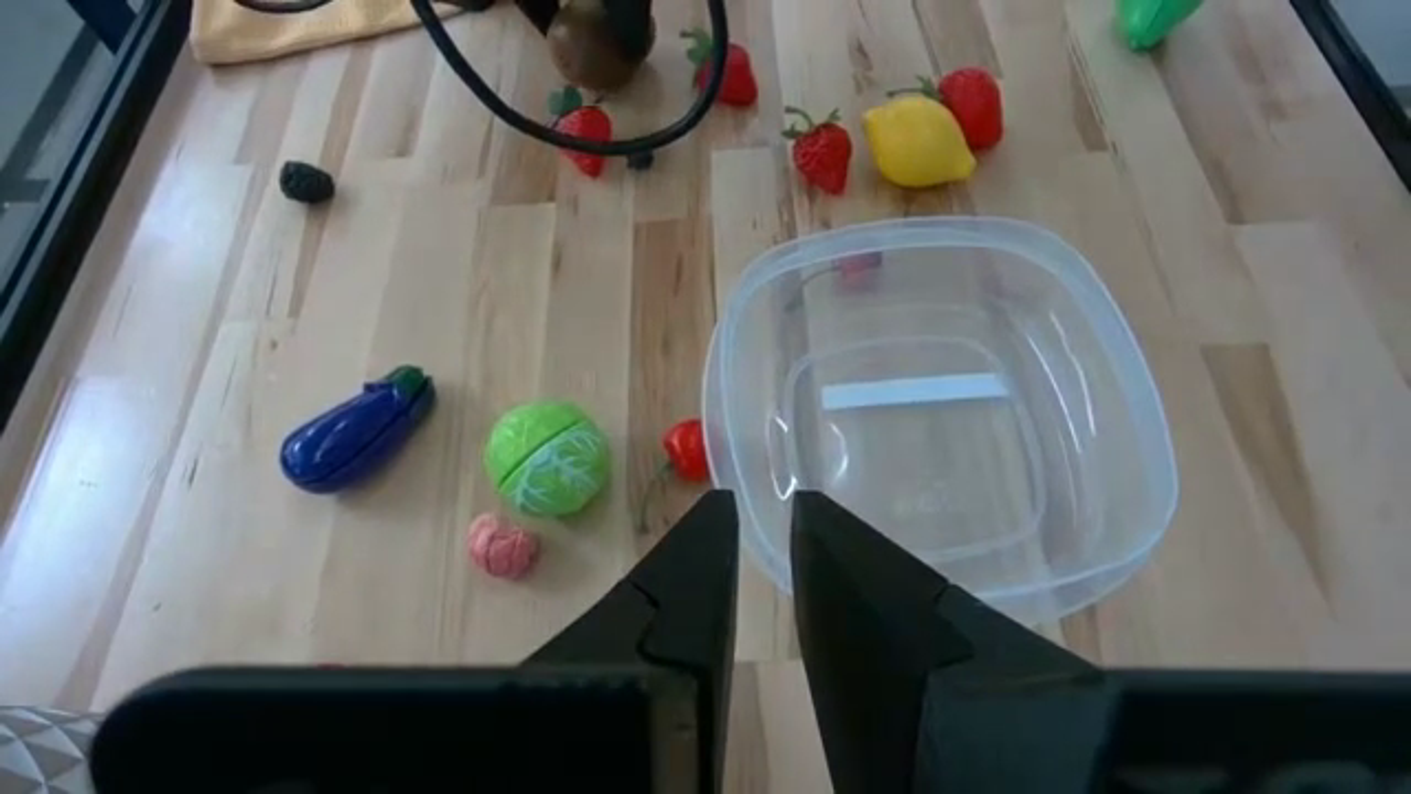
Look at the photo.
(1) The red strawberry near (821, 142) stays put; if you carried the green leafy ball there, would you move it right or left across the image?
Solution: right
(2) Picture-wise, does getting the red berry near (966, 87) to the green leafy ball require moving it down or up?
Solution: down
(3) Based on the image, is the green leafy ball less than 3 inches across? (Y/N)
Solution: Y
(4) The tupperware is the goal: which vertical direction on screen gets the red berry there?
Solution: down
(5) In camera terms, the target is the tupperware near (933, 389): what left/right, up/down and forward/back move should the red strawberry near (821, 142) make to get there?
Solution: right 1.8 inches, down 5.1 inches, back 1.8 inches
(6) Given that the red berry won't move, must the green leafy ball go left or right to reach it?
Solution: right
